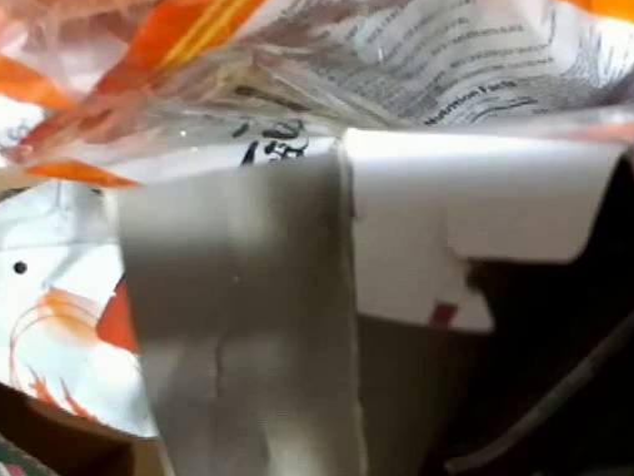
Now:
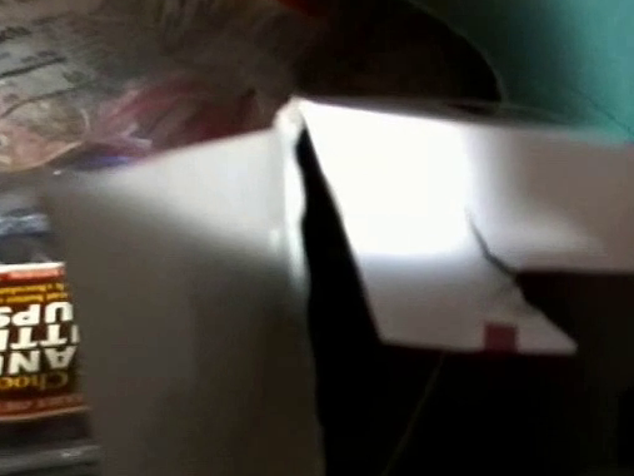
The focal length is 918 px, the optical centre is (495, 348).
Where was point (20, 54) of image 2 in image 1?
[506, 97]
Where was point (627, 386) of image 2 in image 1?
moved
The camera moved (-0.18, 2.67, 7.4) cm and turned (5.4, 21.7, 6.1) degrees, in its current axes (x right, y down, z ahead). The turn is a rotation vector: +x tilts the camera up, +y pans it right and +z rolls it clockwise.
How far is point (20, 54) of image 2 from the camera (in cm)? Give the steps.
Same point in image 1: (506, 97)
Lens distortion: small
Corrected for the turn = (506, 97) rotated by (-5.4, -21.7, -6.1) degrees = (122, 193)
Shift in y = 193 - 54 = 139 px
Pixels from centre = 193 - 348 = -155 px
Depth = (focal length * move down - pixels from centre * move ahead) / shift = (918 * 2.67 - (-155) * 7.4) / 139 = (2451.06 - (-1147)) / 139 = 3598.06 / 139 = 25.9 cm
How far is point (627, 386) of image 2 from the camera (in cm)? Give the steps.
Same point in image 1: it moved, so can't triangulate
Depth: about 16.8 cm
